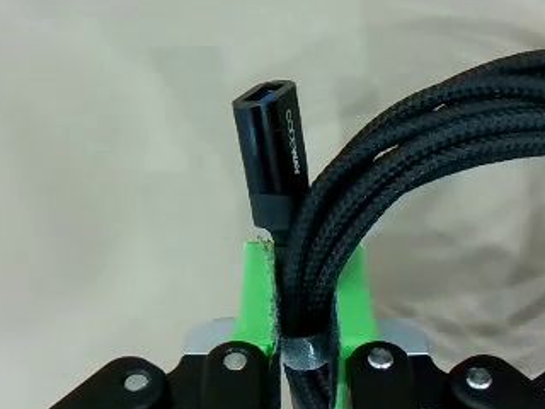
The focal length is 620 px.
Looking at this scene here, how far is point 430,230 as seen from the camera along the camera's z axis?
0.183m

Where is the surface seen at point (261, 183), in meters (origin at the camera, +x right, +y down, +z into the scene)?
(-0.002, -0.005, 0.134)

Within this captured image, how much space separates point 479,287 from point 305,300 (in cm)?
7.6

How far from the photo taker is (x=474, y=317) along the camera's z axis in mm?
194

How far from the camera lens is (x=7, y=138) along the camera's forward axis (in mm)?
195

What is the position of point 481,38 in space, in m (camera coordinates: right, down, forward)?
(0.056, -0.044, 0.156)

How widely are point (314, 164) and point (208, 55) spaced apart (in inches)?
1.72

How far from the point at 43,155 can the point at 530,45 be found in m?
0.154

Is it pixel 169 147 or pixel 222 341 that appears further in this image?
pixel 169 147

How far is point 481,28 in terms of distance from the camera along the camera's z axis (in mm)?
155

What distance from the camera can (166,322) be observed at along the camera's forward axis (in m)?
0.216

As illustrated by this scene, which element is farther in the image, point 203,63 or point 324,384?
point 203,63

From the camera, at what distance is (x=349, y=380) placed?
10.3cm

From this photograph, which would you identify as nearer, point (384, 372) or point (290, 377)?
point (384, 372)

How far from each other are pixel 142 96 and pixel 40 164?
0.046 meters

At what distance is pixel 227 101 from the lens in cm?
17.6

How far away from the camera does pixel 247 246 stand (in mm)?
144

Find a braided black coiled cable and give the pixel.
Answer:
(530, 215)
